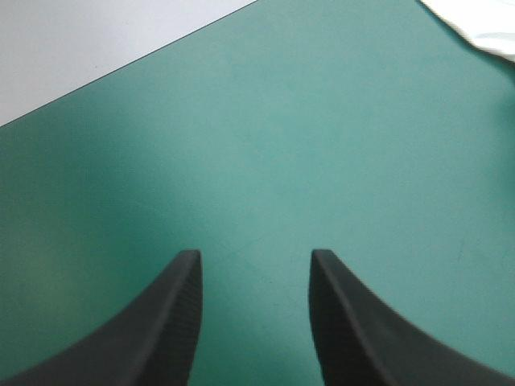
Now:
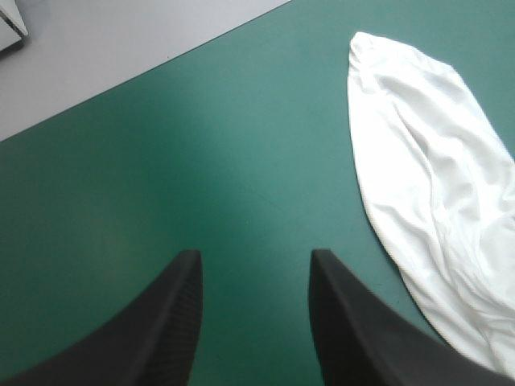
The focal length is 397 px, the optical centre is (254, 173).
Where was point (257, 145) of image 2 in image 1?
[192, 176]
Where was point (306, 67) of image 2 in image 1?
[240, 92]
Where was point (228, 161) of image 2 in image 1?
[162, 194]
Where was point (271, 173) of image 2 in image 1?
[208, 205]
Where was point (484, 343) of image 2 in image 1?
hidden
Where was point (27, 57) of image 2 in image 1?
out of view
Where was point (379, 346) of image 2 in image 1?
on the gripper
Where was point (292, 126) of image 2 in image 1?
[228, 154]
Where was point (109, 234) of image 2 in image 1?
[28, 284]
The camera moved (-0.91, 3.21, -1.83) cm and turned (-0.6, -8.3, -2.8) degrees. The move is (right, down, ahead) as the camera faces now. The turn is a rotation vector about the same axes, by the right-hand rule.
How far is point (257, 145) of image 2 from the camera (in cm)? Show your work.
Same point in image 1: (192, 176)
Lens distortion: small
Without the rotation = (192, 176) rotated by (0.6, 8.3, 2.8) degrees = (250, 170)
Parallax in y = 170 - 145 = 25 px
Pixels from centre = 170 - 173 = -3 px
Depth = (focal length * move down - pixels from centre * move ahead) / parallax = (397 * 3.21 - (-3) * (-1.83)) / 25 = (1274.37 - 5.49) / 25 = 1268.88 / 25 = 50.8 cm
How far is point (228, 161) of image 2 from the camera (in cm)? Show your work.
Same point in image 1: (162, 194)
Lens distortion: small
Without the rotation = (162, 194) rotated by (0.6, 8.3, 2.8) degrees = (220, 186)
Parallax in y = 186 - 161 = 25 px
Pixels from centre = 186 - 173 = 13 px
Depth = (focal length * move down - pixels from centre * move ahead) / parallax = (397 * 3.21 - 13 * (-1.83)) / 25 = (1274.37 - (-23.79)) / 25 = 1298.16 / 25 = 51.9 cm
